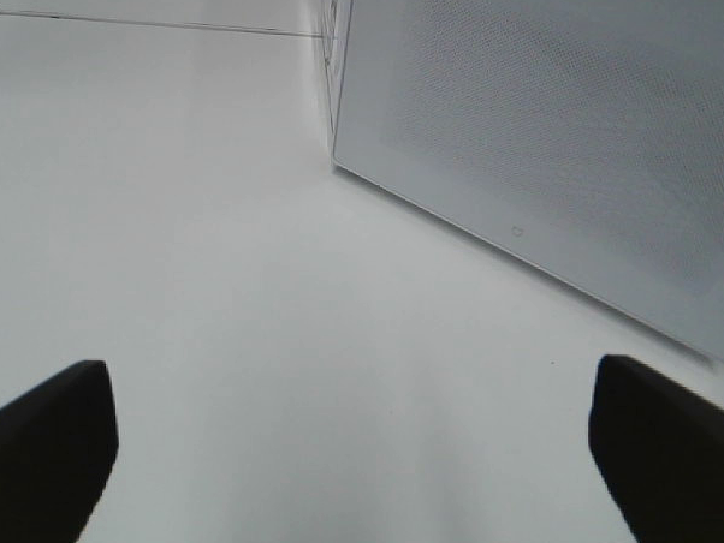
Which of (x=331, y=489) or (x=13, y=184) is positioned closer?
(x=331, y=489)

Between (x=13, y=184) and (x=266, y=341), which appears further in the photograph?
(x=13, y=184)

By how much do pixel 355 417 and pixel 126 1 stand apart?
577 millimetres

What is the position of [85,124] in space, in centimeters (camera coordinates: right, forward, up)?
(-25.5, 54.3, 13.6)

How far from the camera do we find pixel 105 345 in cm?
40.1

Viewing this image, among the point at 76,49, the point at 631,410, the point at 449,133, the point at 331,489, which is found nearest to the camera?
the point at 631,410

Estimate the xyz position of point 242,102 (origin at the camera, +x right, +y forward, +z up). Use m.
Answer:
(-0.121, 0.594, 0.171)

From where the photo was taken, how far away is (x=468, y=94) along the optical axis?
1.256ft

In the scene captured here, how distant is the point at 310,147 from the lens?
56.3 centimetres

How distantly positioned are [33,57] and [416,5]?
0.438m

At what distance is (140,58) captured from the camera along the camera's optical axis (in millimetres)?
622

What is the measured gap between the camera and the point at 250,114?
1.913ft

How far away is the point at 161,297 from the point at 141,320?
0.91 inches

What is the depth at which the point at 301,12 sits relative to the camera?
72.6 centimetres

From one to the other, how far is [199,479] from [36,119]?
0.378 metres

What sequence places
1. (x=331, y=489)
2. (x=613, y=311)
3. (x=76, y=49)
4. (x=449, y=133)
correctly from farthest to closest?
(x=76, y=49), (x=613, y=311), (x=449, y=133), (x=331, y=489)

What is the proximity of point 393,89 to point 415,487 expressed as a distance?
0.877 ft

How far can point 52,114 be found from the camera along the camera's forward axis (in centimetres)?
54.5

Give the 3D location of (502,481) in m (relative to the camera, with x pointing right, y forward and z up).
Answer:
(0.087, 0.378, -0.130)

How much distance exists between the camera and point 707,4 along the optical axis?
0.286 metres

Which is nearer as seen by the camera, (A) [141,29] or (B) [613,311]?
(B) [613,311]

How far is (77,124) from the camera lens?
542 millimetres

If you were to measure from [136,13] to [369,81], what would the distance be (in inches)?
15.21
